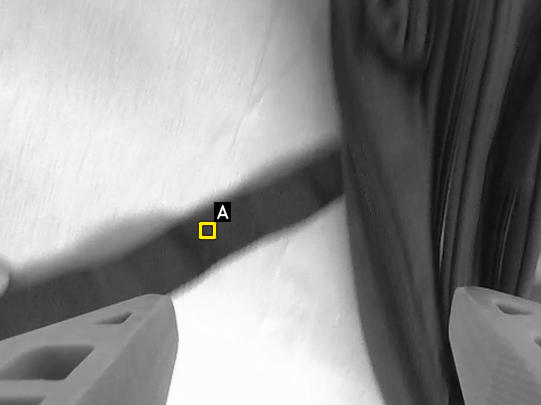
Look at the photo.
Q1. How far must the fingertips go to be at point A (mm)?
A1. 92 mm

